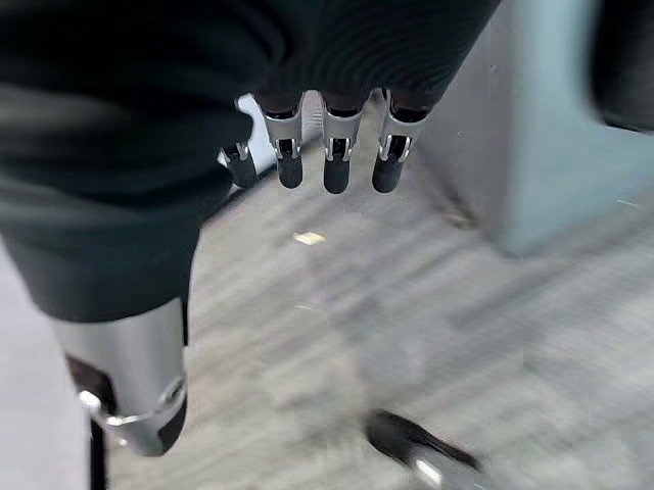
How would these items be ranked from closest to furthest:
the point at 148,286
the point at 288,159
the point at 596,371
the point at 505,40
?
the point at 148,286 < the point at 288,159 < the point at 505,40 < the point at 596,371

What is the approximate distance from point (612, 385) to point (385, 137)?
2.171ft

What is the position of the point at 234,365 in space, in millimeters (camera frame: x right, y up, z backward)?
(-205, -286, -870)

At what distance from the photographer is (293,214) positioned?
0.94 meters

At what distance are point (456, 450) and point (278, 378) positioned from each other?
408 mm

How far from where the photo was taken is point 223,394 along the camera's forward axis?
2.811ft

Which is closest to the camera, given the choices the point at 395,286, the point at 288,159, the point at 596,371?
the point at 288,159

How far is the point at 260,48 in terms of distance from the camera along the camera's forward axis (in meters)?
0.06

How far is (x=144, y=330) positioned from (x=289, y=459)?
0.78m

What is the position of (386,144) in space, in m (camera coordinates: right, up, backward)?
(0.033, 0.051, -0.141)

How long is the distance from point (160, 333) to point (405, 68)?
0.09m

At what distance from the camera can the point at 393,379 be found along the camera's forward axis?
67.6 cm

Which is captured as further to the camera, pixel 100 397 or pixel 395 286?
pixel 395 286

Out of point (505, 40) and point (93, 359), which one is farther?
point (505, 40)

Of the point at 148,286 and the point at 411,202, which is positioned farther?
the point at 411,202

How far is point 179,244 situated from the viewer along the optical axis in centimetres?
6.7

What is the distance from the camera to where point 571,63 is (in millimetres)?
319

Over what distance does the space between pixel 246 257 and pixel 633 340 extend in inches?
34.07

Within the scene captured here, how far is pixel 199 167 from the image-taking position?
6.1 cm

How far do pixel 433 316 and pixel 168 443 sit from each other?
25.92 inches

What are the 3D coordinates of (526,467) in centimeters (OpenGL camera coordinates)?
(36.7, -35.2, -54.6)

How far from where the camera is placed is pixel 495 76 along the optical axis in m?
0.36

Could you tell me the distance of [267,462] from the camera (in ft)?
2.43
